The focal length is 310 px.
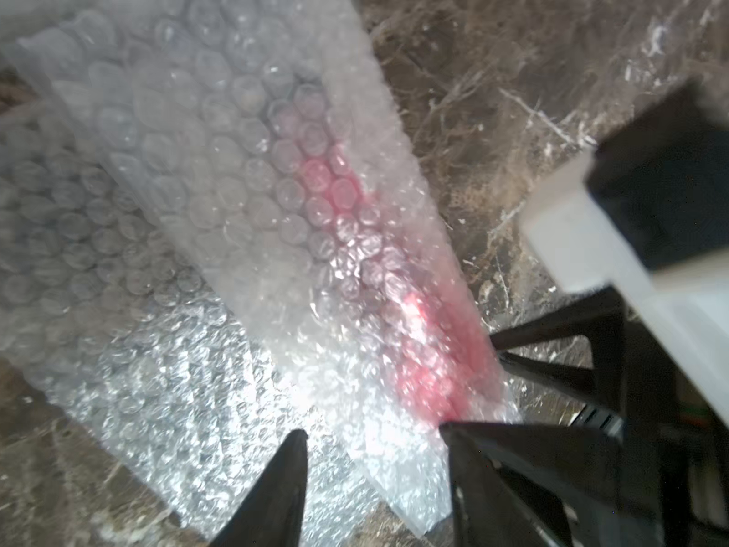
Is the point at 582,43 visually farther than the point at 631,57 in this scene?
No

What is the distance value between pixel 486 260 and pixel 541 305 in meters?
0.08

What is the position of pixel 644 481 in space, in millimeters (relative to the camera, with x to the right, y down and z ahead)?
(80, 56, 84)

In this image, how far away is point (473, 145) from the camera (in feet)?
0.63

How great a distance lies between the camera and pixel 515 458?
0.11m

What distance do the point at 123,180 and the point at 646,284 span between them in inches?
6.91

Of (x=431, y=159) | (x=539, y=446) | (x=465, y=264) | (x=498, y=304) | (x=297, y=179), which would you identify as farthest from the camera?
(x=498, y=304)

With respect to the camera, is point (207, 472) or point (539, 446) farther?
point (207, 472)

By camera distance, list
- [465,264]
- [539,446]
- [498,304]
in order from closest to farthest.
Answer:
[539,446] < [465,264] < [498,304]

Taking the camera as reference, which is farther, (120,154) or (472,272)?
(472,272)

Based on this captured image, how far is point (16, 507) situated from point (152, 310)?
3.46 inches

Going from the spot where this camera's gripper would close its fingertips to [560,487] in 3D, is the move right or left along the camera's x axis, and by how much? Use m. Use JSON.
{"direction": "right", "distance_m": 0.059}

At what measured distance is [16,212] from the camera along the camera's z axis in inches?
4.46

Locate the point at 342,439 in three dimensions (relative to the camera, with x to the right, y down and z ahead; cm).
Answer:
(-1.3, 9.5, 18.7)

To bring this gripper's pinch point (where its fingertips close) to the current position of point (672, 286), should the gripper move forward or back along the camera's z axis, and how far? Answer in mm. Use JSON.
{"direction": "back", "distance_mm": 27}

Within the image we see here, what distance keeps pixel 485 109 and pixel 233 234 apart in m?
0.17

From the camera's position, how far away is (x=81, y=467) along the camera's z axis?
0.14 metres

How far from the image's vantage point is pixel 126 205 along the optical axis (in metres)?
0.13

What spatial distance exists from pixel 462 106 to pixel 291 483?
0.20 m

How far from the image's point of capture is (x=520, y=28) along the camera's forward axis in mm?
193

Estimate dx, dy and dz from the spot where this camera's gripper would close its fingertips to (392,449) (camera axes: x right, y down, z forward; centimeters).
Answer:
(1.6, 6.0, 11.0)

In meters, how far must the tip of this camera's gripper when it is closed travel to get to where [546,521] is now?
0.09

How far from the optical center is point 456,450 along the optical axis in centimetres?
8.4

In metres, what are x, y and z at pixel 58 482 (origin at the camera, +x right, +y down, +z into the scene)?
(-0.127, 0.082, 0.132)

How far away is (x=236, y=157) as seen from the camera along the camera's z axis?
13.8 cm

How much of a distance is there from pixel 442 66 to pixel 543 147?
0.333 feet

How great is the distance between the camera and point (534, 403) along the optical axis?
270 mm
